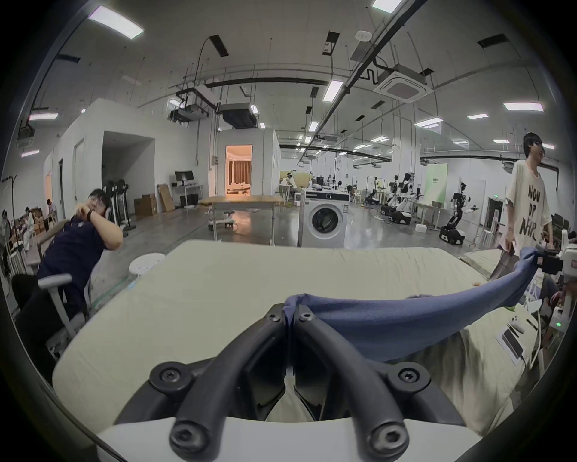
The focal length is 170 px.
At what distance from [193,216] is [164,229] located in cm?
125.9

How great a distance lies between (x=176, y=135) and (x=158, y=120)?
108.5cm

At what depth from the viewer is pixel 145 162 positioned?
3721 millimetres

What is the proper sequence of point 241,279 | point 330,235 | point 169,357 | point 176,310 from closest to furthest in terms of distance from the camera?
point 169,357, point 176,310, point 241,279, point 330,235

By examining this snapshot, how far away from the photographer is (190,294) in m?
0.53

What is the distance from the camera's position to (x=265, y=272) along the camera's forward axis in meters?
0.74

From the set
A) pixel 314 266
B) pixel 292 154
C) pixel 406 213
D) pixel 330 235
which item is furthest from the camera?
pixel 292 154

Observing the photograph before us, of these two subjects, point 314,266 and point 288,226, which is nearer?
point 314,266

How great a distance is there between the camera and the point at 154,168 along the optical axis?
3.83 m

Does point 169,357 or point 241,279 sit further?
point 241,279

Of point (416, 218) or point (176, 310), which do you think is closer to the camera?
point (176, 310)

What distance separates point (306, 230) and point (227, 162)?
20.058 ft

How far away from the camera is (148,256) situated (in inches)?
38.79

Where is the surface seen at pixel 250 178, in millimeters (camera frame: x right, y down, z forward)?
(-1601, -2191, 6771)

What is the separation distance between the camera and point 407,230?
3.91m

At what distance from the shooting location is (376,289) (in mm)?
630

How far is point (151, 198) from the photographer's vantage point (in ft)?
12.76

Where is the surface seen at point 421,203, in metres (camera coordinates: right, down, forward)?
(4.022, -0.856, 4.113)

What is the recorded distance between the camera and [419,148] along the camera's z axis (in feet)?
17.90

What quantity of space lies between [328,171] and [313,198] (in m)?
6.51

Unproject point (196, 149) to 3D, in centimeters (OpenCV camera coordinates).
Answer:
(-361.0, -321.4, 552.1)

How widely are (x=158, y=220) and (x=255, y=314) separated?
14.900 ft

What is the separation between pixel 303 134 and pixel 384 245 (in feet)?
25.32
